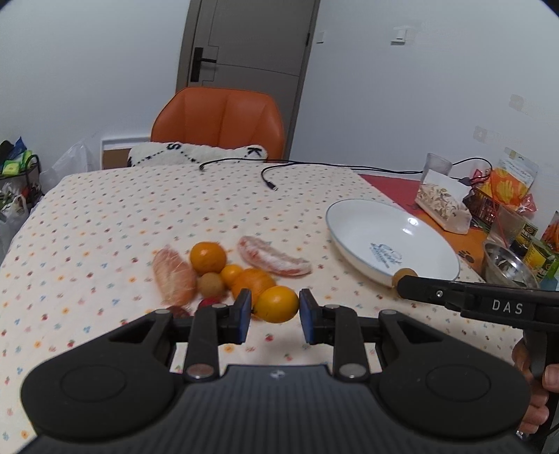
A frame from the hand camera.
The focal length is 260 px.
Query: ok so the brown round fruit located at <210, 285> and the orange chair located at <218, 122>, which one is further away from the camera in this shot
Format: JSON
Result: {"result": "orange chair"}
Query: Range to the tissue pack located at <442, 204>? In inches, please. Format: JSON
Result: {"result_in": 19.1}
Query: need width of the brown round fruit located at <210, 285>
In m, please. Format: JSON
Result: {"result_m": 0.025}
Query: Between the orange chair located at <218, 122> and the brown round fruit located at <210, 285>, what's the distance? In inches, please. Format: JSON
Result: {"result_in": 31.7}
